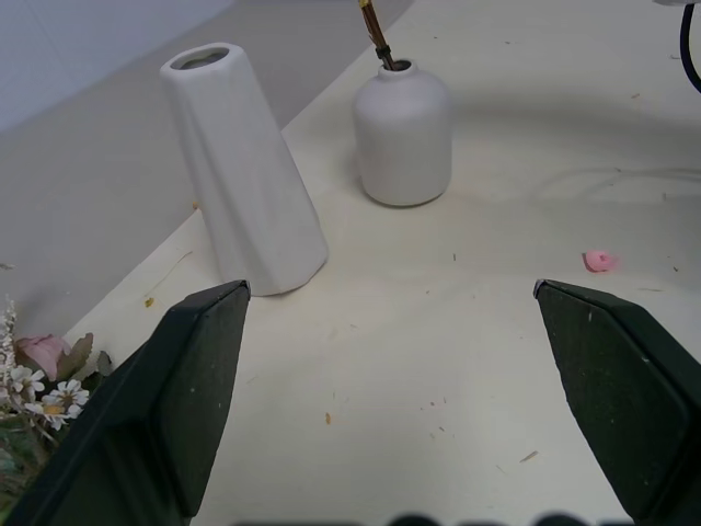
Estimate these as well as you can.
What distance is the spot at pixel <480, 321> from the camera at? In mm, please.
About 254 mm.
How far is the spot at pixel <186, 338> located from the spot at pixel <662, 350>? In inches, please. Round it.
About 3 in.
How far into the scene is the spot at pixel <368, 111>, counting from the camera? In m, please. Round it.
0.29 m, roughly.
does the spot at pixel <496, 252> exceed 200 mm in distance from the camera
yes
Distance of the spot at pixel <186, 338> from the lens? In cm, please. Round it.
I'd estimate 7 cm.
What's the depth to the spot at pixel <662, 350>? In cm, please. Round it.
Depth: 7 cm.
